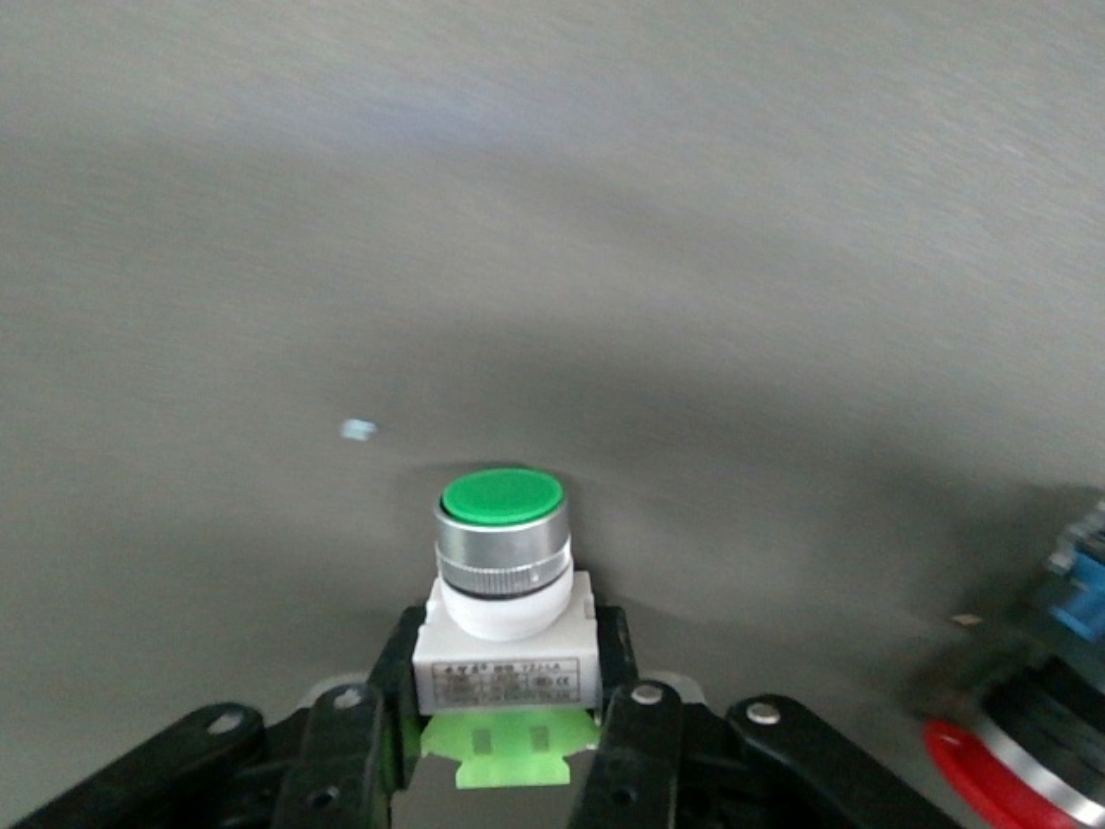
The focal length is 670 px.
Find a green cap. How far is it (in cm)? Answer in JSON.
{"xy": [492, 496], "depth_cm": 13.5}
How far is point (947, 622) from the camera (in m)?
0.16
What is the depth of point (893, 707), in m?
0.17
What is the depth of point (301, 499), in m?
0.15
